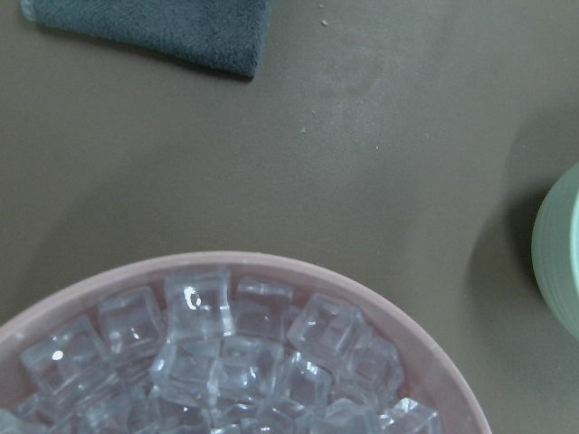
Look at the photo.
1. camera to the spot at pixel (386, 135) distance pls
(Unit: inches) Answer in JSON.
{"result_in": 10.1}
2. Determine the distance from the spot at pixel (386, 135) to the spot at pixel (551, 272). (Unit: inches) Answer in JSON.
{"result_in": 4.7}
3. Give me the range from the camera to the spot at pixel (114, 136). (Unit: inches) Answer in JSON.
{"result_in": 8.8}
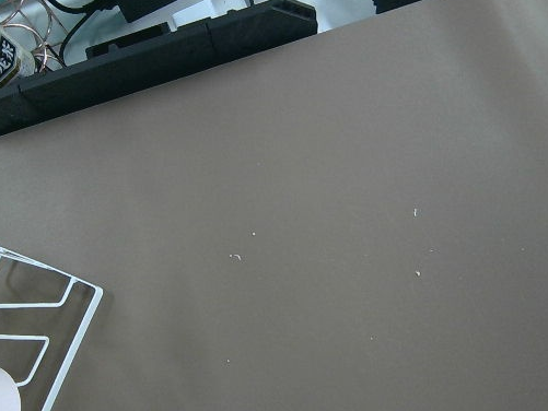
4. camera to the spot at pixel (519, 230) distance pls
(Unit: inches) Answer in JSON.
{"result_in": 17.8}
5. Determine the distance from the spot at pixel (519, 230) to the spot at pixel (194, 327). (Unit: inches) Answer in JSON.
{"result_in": 11.7}
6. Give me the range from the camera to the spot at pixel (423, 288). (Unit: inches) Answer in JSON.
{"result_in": 17.5}
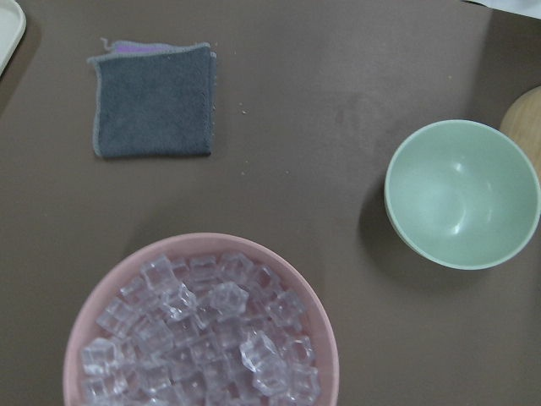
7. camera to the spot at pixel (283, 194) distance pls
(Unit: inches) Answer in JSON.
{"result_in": 15.9}
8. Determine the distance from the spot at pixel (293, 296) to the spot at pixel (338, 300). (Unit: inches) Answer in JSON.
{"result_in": 3.1}
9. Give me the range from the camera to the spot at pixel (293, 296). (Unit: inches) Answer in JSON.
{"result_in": 12.7}
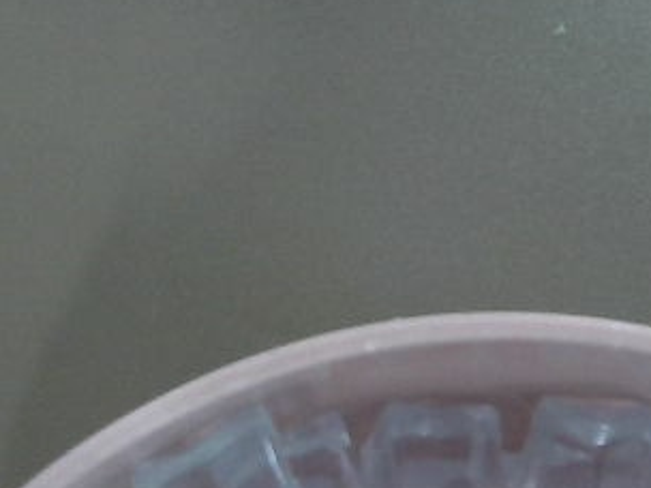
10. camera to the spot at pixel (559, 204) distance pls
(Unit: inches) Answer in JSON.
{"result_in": 9.2}
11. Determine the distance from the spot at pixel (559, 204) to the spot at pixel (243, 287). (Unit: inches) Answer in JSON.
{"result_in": 3.1}
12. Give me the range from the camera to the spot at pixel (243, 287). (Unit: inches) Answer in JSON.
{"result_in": 9.4}
